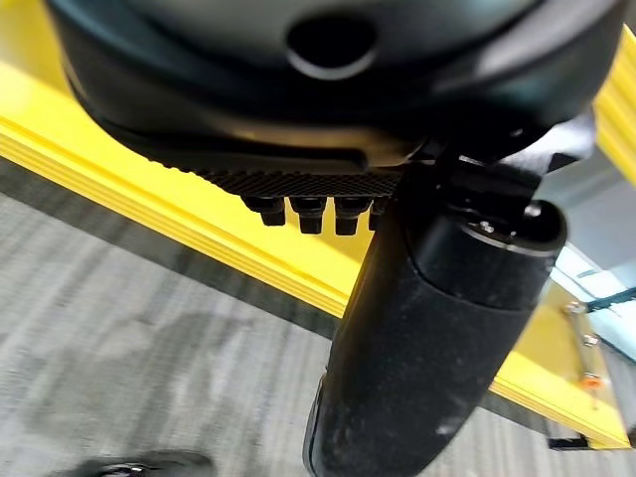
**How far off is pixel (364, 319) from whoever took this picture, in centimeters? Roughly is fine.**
around 6 cm

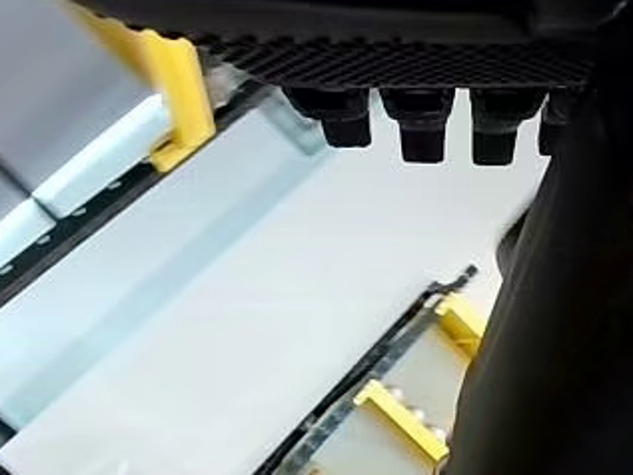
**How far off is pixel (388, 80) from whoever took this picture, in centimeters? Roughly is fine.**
around 8 cm

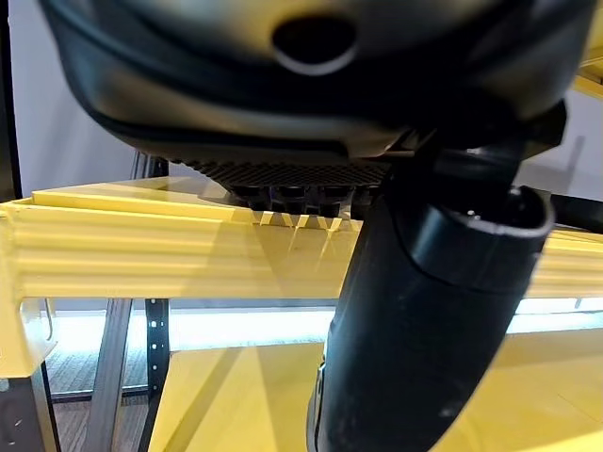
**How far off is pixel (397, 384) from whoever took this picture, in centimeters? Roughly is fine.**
around 7 cm

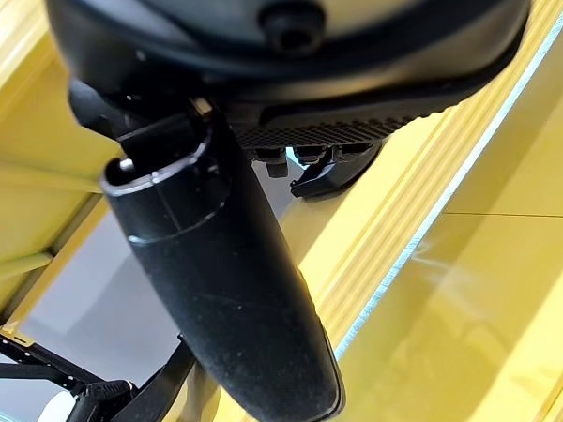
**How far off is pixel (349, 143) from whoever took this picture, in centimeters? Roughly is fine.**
around 8 cm

